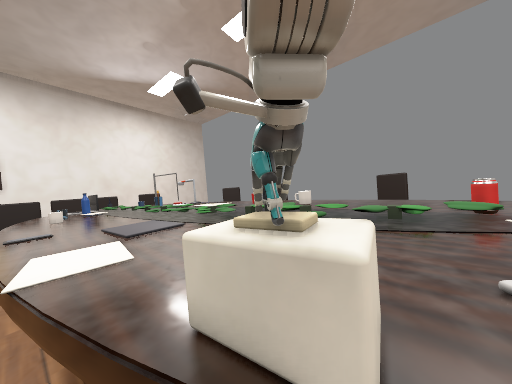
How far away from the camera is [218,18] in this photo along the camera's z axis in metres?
2.729

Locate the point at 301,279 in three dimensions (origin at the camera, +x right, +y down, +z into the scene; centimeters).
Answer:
(3.1, 6.0, 12.9)

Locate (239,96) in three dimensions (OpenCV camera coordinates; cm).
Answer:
(-44.6, -258.1, 508.3)

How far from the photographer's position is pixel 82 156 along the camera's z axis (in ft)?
14.105

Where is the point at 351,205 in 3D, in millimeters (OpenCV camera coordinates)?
(570, 81, 1122)

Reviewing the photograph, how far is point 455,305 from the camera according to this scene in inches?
8.41

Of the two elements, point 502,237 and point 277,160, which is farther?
point 502,237

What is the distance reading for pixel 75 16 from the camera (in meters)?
2.534

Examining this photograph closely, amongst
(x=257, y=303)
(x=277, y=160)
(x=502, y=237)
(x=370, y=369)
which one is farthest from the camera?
(x=502, y=237)

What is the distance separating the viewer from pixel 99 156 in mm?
4544

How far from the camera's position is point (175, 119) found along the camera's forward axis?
6.155 m

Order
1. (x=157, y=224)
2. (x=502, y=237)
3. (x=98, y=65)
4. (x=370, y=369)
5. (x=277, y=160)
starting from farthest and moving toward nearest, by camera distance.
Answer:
(x=98, y=65), (x=157, y=224), (x=502, y=237), (x=277, y=160), (x=370, y=369)

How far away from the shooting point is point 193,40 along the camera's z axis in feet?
10.135

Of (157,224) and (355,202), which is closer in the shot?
(157,224)

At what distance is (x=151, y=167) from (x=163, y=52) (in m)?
3.134

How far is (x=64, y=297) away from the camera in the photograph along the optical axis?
30.1 cm

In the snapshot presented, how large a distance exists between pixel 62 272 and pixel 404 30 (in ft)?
16.548

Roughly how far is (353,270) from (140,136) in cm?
635.3

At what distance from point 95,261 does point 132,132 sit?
19.147ft

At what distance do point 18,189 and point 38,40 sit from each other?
2642mm

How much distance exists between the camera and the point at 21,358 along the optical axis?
1.127m

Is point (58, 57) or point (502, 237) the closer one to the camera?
point (502, 237)

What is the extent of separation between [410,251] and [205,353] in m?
0.409
